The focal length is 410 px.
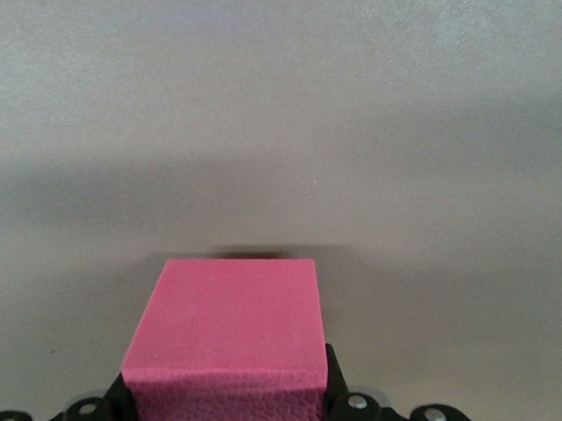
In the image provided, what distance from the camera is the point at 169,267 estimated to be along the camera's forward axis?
158 millimetres

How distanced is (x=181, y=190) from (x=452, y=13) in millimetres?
136

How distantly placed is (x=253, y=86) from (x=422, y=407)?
133mm

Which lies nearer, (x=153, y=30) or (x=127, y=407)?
(x=127, y=407)

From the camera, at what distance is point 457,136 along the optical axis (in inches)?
7.13

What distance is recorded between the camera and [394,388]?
216 millimetres

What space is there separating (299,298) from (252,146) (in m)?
0.073

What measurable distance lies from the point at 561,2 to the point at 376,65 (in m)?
0.074

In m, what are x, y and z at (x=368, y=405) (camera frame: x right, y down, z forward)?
(0.024, 0.053, 0.112)

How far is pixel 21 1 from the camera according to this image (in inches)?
6.55

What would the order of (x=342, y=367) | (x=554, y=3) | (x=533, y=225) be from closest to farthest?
(x=554, y=3), (x=533, y=225), (x=342, y=367)

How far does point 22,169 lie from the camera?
186mm

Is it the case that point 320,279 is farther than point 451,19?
Yes

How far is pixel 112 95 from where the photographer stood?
0.176m

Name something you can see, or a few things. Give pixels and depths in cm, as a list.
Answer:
- deep pink block [228, 364]: 11.5 cm

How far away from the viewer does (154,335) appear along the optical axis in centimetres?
12.4

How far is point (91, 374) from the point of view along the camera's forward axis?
0.215 metres

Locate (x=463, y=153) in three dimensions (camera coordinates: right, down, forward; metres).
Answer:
(0.080, -0.025, 0.183)
